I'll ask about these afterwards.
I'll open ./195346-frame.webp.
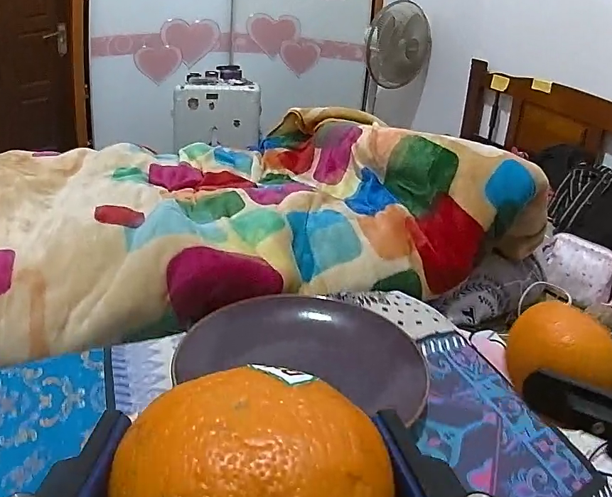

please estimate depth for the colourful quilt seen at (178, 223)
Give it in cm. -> 58.9 centimeters
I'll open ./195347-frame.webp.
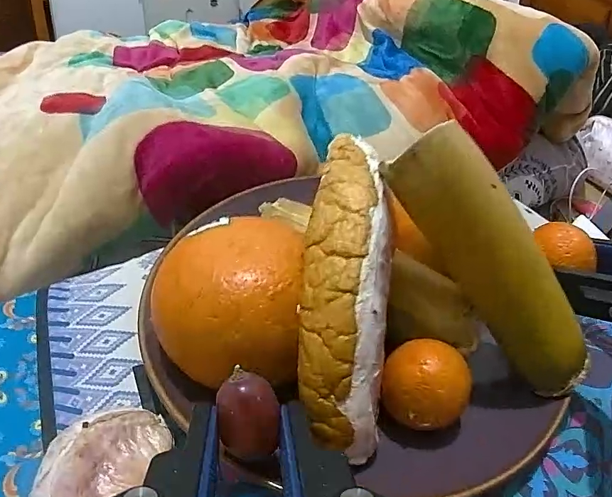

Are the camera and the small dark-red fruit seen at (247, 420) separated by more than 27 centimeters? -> No
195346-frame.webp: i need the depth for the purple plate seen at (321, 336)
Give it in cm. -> 37.7 centimeters
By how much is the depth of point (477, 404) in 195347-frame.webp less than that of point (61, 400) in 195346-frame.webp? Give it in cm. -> 12.2 centimeters
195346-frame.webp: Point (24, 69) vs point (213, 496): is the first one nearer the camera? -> No
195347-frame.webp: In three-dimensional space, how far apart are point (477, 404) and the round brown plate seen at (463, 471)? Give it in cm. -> 3.7 centimeters
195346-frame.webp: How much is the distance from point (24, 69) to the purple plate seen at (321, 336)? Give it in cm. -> 258.2 centimeters
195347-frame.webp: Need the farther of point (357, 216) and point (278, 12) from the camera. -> Point (278, 12)
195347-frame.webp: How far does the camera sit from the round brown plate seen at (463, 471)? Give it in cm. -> 12.7 centimeters
